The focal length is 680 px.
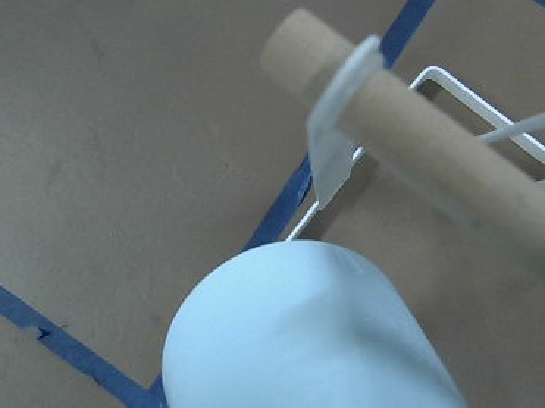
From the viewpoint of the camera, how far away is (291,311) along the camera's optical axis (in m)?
0.161

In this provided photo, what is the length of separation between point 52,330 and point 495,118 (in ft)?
0.684

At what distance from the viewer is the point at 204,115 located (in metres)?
0.300

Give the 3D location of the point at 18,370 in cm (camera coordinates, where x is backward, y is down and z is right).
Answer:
(-29.4, 7.2, -11.0)

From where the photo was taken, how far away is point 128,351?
291mm

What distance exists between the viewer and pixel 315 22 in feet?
0.982

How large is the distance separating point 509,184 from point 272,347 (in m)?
0.067

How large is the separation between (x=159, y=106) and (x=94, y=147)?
0.034 m

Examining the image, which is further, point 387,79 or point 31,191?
point 31,191

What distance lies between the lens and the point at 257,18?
302 mm

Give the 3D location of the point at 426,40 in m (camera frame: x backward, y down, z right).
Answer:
(-0.295, -0.070, 0.066)

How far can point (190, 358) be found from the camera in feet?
0.574

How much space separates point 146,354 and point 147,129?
97 mm

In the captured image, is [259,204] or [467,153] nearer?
[467,153]

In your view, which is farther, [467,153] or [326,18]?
[326,18]

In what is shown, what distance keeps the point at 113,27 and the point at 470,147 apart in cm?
22.9

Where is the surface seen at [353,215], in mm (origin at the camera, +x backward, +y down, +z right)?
(-288, 5, 34)

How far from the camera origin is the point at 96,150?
0.302 meters

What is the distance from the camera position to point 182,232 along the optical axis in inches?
11.59

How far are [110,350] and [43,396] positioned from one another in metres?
0.036

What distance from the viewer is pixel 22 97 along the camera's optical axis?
30.8 cm
